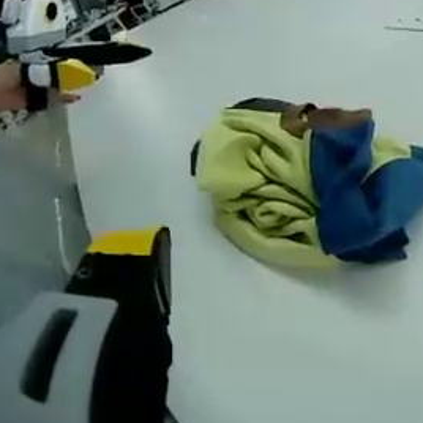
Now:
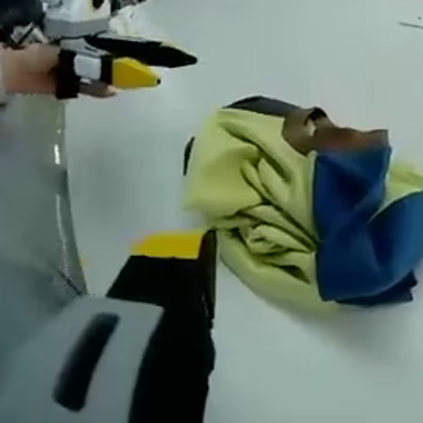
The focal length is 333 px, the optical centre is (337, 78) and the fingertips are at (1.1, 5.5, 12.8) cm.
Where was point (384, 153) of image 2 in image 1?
[368, 125]
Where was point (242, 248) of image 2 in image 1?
[250, 226]
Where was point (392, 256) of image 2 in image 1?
[383, 212]
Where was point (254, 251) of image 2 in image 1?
[262, 226]
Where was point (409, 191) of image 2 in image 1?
[394, 157]
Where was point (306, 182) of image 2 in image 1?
[304, 157]
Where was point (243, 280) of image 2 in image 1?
[252, 255]
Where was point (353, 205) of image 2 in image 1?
[345, 169]
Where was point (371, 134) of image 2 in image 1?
[357, 114]
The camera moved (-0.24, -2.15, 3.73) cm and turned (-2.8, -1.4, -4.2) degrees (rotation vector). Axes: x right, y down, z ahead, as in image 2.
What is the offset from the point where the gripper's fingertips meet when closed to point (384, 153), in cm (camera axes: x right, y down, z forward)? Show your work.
Same point in image 1: (368, 125)
Lens distortion: small
With the camera's turn undone = (368, 125) rotated by (2.8, 1.4, 4.2) degrees = (373, 111)
Shift in y = 111 - 153 = -42 px
Pixels from centre = 111 - 78 = 33 px
Depth = (focal length * move down - pixels from centre * move ahead) / shift = (333 * (-2.15) - 33 * 3.73) / (-42) = (-715.95 - 123.09) / (-42) = -839.04 / (-42) = 20.0 cm
Right of the camera = (x - centre x) * depth / focal length = (384 - 337) * 20.0 / 333 = 2.8 cm
Down from the camera = (y - centre y) * depth / focal length = (153 - 78) * 20.0 / 333 = 4.5 cm
Offset = (right, down, depth) - fingertips = (2.8, 4.5, 20.0) - (1.1, 5.5, 12.8) = (1.7, -1.0, 7.2) cm
Would closing now pinch that exact spot? no
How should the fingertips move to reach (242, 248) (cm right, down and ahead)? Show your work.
Same point in image 1: (250, 226)
Lens distortion: too large to triangulate
Estimated depth ≈ 21.4 cm
Right of the camera ≈ -6.9 cm
Down from the camera ≈ 12.4 cm
Offset = (right, down, depth) - fingertips = (-6.9, 12.4, 21.4) - (1.1, 5.5, 12.8) = (-8.0, 6.9, 8.6) cm
Would closing now pinch that exact spot? no
